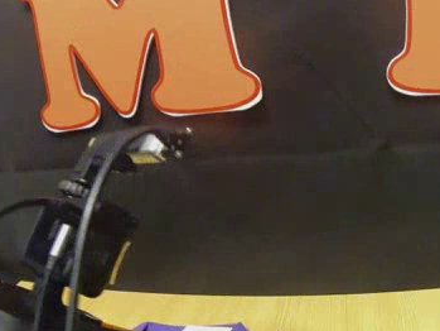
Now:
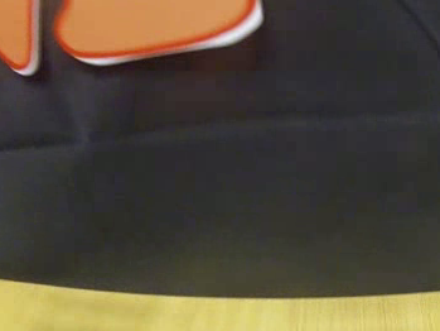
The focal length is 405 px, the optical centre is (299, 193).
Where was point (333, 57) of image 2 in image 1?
[298, 118]
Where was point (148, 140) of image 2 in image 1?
[193, 164]
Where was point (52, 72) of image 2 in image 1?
[141, 117]
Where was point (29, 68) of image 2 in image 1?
[130, 114]
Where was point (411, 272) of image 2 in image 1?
[362, 270]
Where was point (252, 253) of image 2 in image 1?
[250, 250]
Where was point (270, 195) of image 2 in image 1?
[263, 203]
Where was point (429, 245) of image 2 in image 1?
[370, 246]
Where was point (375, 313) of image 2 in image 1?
[338, 304]
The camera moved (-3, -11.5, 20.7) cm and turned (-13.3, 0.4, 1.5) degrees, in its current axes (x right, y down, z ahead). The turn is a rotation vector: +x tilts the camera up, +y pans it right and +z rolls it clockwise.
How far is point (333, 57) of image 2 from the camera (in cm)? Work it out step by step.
In image 1: (298, 118)
Lens distortion: too large to triangulate
Depth by eye ≈ 24.7 cm
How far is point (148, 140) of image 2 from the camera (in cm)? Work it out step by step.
In image 1: (193, 164)
Lens distortion: too large to triangulate
Depth by eye ≈ 30.6 cm
